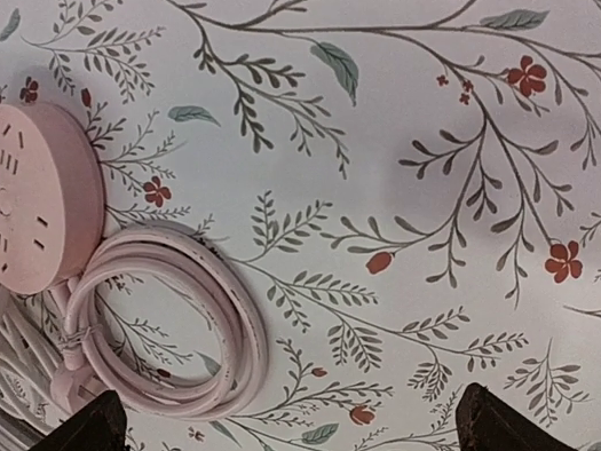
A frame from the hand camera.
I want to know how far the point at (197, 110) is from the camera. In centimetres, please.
I'd estimate 15.5 centimetres.
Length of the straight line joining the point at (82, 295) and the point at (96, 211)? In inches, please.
Close to 1.7 inches.
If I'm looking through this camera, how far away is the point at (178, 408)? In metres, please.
Depth: 0.181 metres.
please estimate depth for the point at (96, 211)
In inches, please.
Close to 6.7 inches.
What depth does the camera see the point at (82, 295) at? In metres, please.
0.169 metres.
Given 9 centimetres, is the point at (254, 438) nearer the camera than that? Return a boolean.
False
